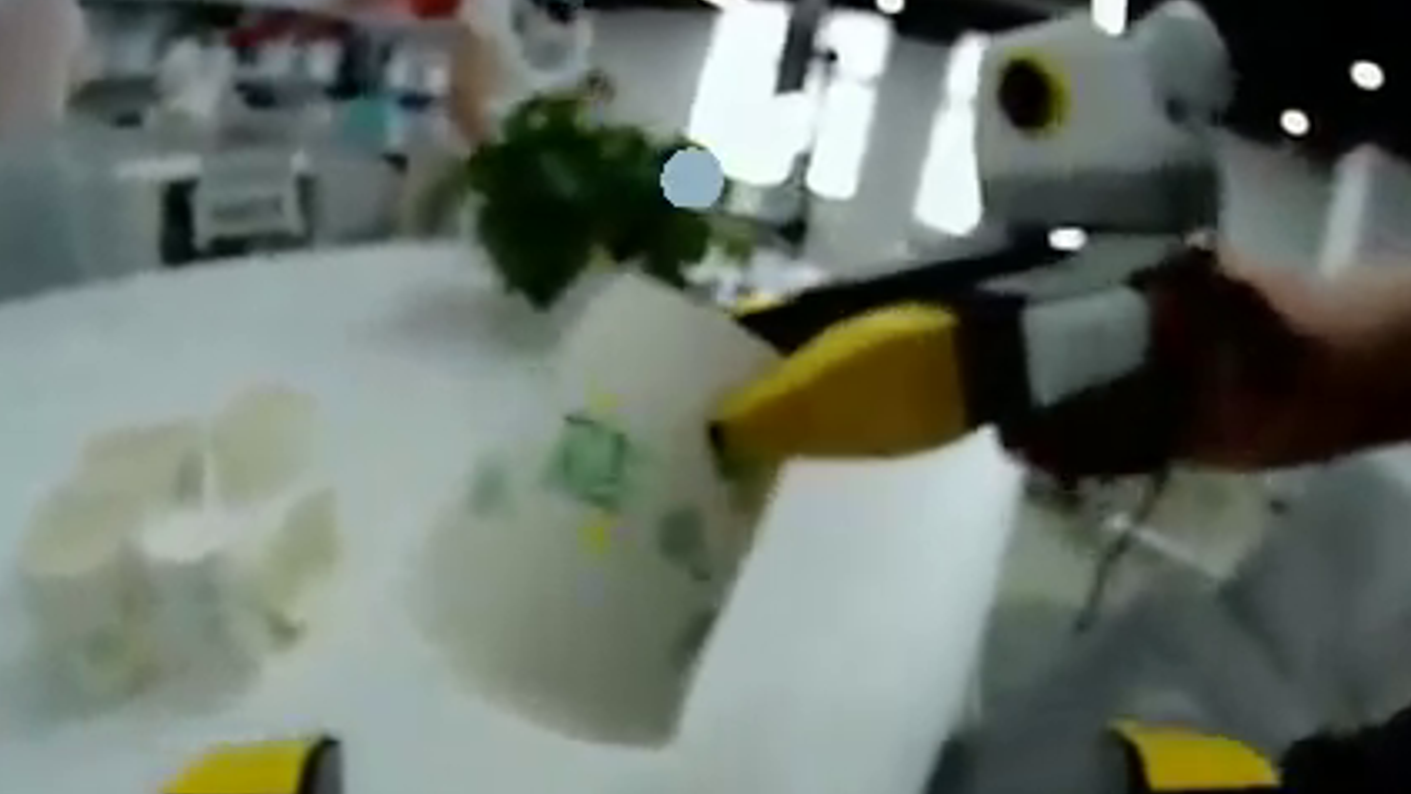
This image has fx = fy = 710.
Operator: Need the farther of the paper cup at (575, 578) and the green plant from the camera.
Robot: The green plant
Operator: If you measured the paper cup at (575, 578) with a tape, what would you get along its longest side?
Robot: 3.4in
Operator: need width of the paper cup at (575, 578)
Robot: 2.2in
Operator: how far apart the paper cup at (575, 578) and the green plant at (568, 185)
Robot: 27.2in
